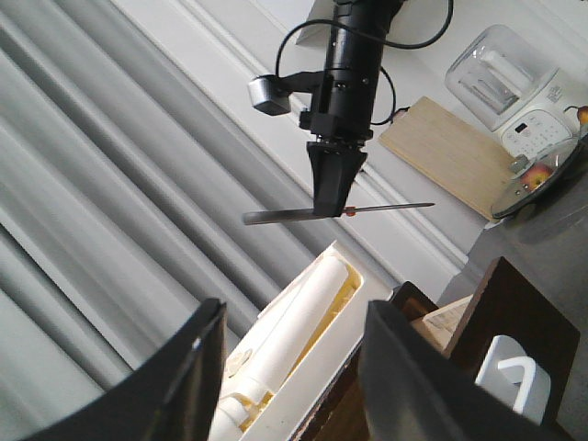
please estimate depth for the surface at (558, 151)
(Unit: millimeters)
~1020 mm.
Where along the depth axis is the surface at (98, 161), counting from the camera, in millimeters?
~955 mm.
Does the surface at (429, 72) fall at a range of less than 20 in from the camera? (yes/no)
No.
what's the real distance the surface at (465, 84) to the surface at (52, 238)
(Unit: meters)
~1.065 m.
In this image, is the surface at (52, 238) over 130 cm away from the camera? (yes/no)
No.
